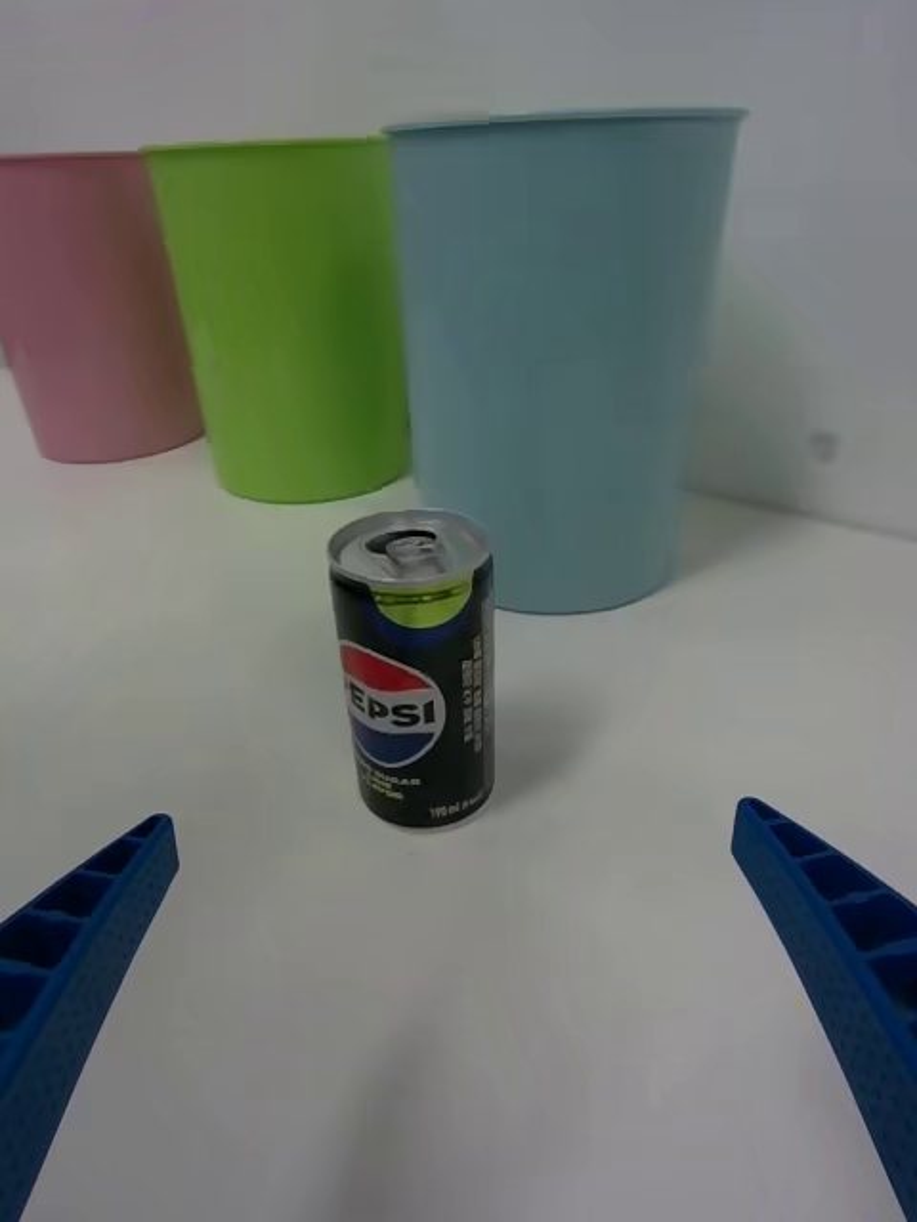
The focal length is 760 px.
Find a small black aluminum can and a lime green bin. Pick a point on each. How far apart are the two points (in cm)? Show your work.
Small black aluminum can: pixel (413, 667), depth ≈ 23.3 cm
Lime green bin: pixel (287, 316), depth ≈ 46.5 cm
Offset in the image plane ≈ 22.2 cm
Depth offset = 46.5 - 23.3 = 23.2 cm
Straight-line distance = √(offset in the image plane² + depth offset²) = √(22.2² + 23.2²) = 32.1 cm
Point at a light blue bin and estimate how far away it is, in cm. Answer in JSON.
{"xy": [554, 354], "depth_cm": 32.2}
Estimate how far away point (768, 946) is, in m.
0.226
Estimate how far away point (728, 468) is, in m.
0.508
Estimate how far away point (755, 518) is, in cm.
48.8
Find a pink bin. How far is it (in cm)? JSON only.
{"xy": [92, 308], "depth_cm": 56.3}
